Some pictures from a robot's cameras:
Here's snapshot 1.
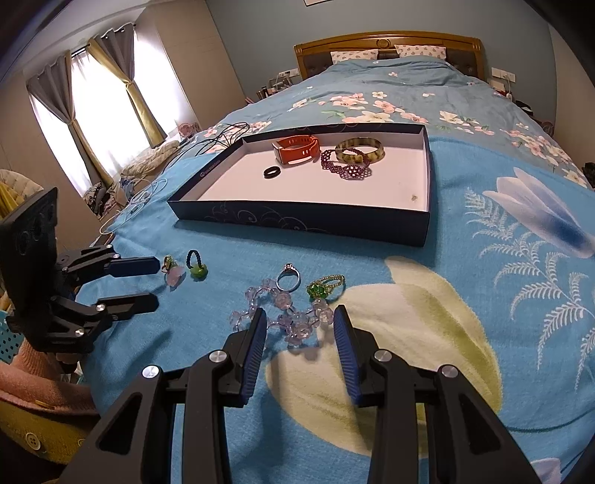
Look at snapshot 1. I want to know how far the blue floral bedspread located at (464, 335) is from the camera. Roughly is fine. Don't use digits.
ten centimetres
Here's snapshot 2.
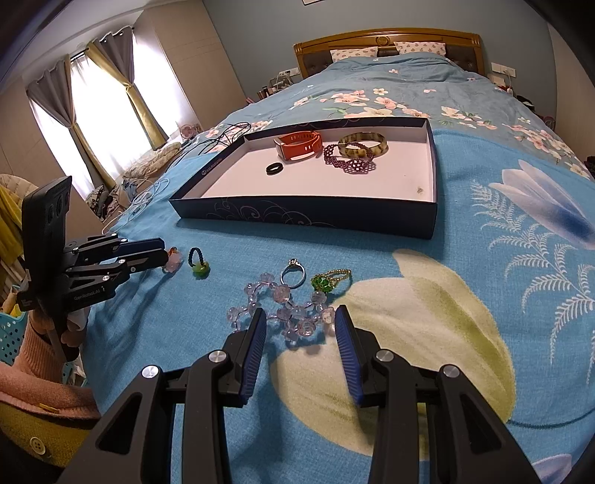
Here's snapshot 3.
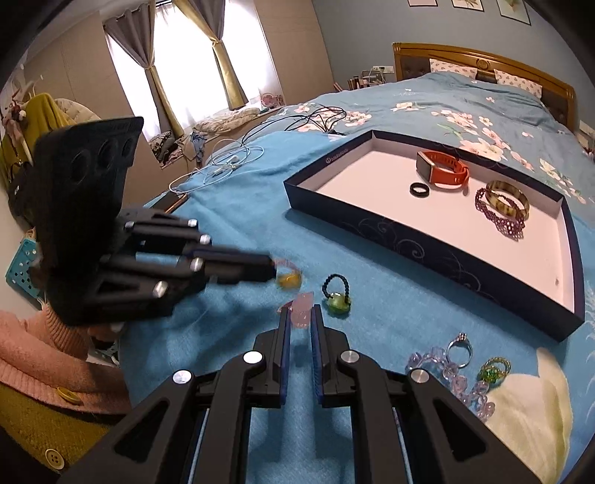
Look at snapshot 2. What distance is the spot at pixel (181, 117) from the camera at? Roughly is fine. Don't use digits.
two hundred two centimetres
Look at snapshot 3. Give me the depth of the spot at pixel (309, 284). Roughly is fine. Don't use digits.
seventeen centimetres
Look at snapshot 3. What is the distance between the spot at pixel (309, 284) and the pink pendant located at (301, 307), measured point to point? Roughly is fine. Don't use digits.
four centimetres
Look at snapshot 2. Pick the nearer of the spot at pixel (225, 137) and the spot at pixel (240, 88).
the spot at pixel (225, 137)
